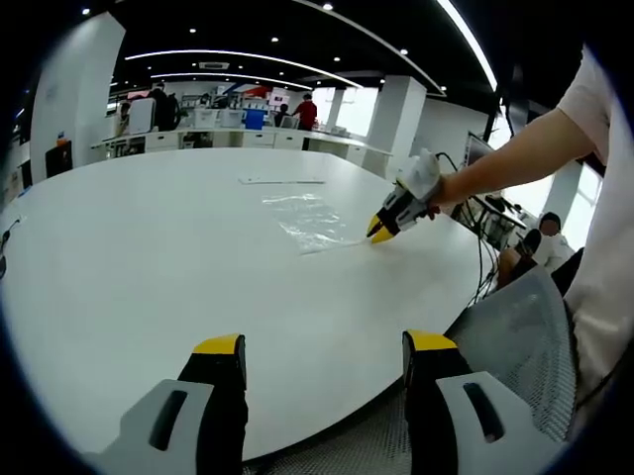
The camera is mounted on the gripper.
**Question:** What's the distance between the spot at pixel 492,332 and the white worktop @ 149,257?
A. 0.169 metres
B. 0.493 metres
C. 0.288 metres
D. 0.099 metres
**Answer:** B

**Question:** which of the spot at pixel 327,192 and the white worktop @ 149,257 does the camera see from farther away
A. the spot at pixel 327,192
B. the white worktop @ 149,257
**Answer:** A

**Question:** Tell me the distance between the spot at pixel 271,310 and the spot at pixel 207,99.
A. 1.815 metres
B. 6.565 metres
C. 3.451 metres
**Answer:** B

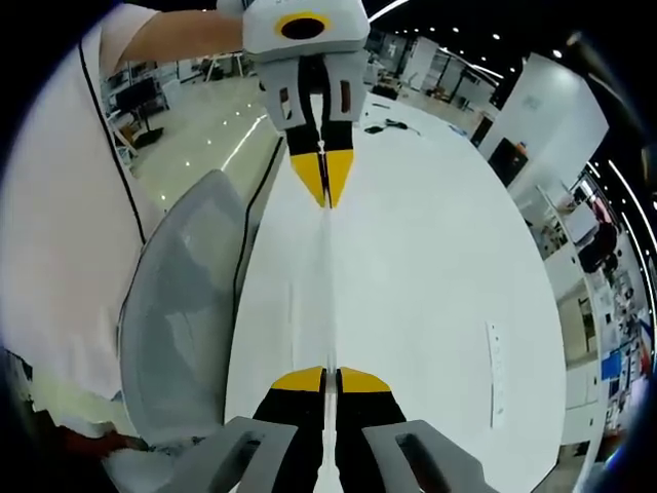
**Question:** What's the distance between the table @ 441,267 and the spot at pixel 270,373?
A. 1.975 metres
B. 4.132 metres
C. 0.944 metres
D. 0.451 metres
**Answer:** D

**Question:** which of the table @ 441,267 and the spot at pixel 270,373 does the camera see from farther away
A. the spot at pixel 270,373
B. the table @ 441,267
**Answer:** B

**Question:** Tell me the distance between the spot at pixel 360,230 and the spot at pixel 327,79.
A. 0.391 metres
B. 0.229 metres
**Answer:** A

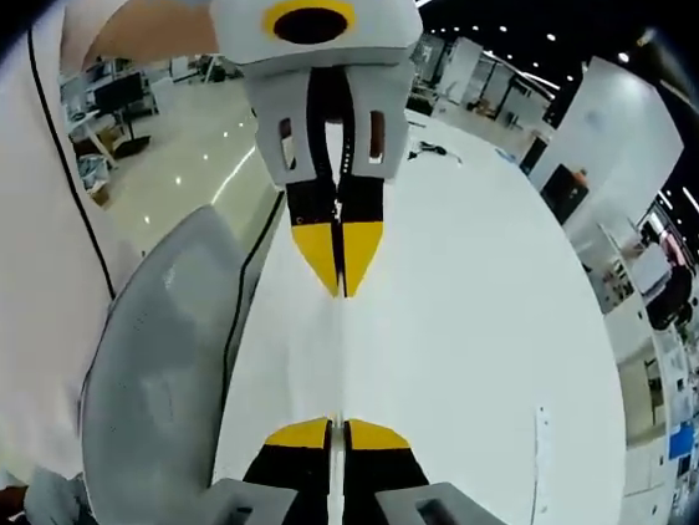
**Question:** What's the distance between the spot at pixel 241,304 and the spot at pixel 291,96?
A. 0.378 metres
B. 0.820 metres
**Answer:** A

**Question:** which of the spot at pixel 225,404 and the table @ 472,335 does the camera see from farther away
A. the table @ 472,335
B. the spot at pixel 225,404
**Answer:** A

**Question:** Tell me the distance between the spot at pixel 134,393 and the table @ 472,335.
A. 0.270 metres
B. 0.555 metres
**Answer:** B

